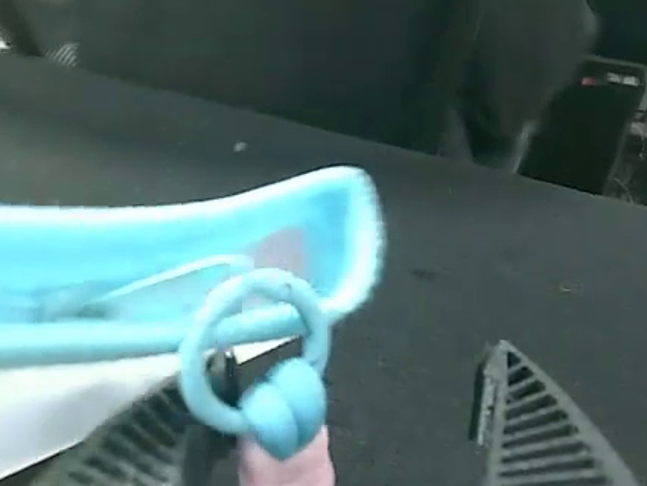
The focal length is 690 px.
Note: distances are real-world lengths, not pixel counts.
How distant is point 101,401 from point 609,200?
0.300 metres

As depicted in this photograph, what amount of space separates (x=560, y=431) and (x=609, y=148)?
1.173 metres

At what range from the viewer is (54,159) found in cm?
42.3

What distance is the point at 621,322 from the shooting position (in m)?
0.326

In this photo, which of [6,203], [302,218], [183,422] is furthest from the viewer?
[6,203]

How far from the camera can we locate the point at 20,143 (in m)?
0.435

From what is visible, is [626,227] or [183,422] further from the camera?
[626,227]

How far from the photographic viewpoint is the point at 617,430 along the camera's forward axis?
10.89 inches

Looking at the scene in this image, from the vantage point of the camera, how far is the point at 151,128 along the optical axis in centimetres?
45.7

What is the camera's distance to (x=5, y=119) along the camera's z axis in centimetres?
46.1

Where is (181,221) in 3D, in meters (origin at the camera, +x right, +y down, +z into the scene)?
(-0.025, -0.004, 0.120)

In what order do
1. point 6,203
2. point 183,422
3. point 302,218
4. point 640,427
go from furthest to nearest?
point 6,203 > point 640,427 > point 302,218 > point 183,422

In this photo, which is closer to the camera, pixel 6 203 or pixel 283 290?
pixel 283 290

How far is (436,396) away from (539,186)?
182mm

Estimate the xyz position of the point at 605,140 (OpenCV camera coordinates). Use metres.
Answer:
(0.468, -0.170, 1.177)

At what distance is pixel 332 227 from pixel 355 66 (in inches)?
13.53

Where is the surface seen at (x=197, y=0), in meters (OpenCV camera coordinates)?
(-0.090, -0.171, 0.487)

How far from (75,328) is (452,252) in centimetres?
27.4

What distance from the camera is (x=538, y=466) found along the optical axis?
4.14 inches

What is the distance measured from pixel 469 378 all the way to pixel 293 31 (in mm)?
283

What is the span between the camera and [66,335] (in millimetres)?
109

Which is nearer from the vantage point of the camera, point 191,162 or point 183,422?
point 183,422

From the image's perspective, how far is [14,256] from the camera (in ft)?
0.337
